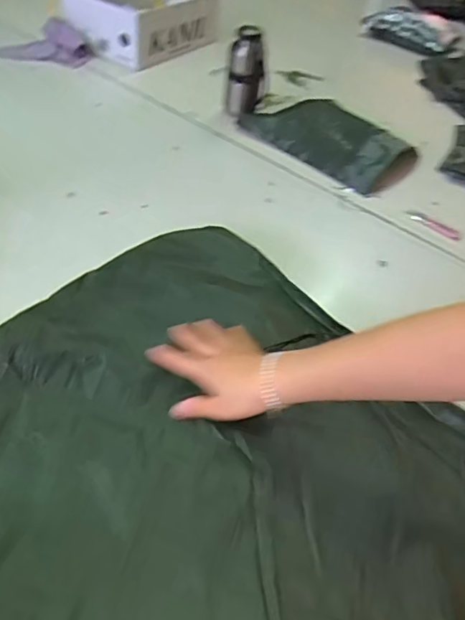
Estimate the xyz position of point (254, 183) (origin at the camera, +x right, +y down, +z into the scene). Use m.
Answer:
(0.039, -0.226, 0.854)

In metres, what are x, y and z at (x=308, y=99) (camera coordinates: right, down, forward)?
(0.179, -0.493, 1.121)

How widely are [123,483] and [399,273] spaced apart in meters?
0.546

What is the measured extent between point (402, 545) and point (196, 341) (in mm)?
283

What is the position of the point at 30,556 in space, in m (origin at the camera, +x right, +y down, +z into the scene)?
(-0.167, 0.203, 0.395)

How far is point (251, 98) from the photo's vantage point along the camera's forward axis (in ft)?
3.270

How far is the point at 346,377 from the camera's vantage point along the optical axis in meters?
0.407

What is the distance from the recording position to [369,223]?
0.810m

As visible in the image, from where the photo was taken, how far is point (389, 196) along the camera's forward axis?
861 millimetres

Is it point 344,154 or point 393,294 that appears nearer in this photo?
point 393,294

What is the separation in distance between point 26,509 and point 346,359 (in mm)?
312

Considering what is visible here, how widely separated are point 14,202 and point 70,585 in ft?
1.843

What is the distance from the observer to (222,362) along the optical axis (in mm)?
493

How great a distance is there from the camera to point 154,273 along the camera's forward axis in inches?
23.48

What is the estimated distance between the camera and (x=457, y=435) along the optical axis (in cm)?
52.9

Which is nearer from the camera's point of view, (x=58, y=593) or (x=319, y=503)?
(x=58, y=593)

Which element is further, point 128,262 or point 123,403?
point 128,262

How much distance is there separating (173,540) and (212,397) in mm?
132

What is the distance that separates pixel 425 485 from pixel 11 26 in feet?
4.189

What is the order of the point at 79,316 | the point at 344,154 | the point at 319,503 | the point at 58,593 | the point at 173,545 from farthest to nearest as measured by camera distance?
1. the point at 344,154
2. the point at 79,316
3. the point at 319,503
4. the point at 173,545
5. the point at 58,593

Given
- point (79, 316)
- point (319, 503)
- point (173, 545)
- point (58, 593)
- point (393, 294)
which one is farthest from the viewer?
point (393, 294)

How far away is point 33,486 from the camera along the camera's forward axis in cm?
44.2

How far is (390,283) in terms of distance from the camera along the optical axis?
2.588 ft
